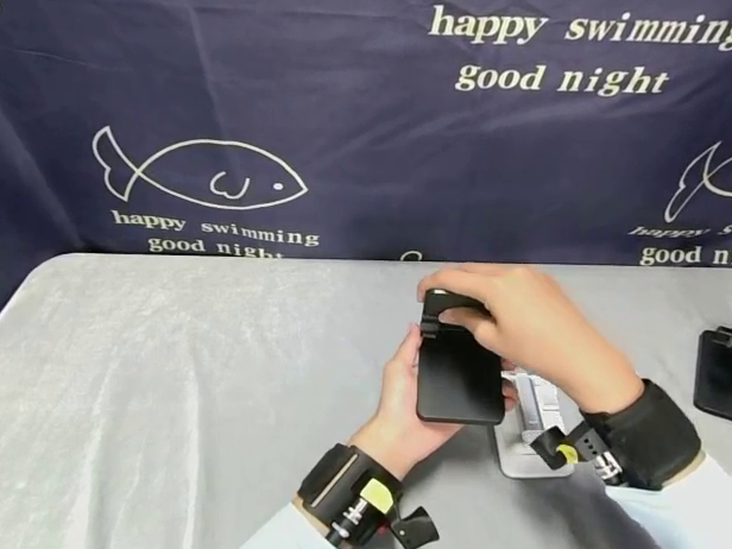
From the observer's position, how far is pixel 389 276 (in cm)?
69.0

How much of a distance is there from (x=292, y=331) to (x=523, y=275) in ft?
1.07

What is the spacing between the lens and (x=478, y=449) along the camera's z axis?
513mm

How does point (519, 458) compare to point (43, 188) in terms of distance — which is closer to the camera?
point (519, 458)

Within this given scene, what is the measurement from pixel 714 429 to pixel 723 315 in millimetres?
187

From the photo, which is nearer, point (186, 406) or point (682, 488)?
point (682, 488)

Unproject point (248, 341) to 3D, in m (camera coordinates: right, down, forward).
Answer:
(-0.130, 0.082, 0.622)

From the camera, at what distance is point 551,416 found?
526 millimetres

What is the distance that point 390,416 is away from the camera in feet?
1.44

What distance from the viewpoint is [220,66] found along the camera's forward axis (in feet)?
1.63

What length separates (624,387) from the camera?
349mm

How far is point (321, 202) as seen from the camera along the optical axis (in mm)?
620

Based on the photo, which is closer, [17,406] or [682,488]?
[682,488]

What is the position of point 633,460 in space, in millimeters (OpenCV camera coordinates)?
(162, 125, 327)

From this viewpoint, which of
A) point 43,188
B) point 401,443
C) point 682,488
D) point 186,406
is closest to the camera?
point 682,488

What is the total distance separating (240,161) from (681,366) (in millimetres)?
524

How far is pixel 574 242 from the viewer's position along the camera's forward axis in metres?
0.69

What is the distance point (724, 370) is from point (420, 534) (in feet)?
1.28

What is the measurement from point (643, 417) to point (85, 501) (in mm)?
455

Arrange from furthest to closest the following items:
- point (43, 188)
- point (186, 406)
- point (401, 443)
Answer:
point (43, 188)
point (186, 406)
point (401, 443)

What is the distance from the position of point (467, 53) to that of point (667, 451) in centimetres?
36.8

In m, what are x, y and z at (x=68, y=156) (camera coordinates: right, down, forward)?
(-0.331, -0.145, 0.637)

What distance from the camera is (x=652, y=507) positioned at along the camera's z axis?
0.34m
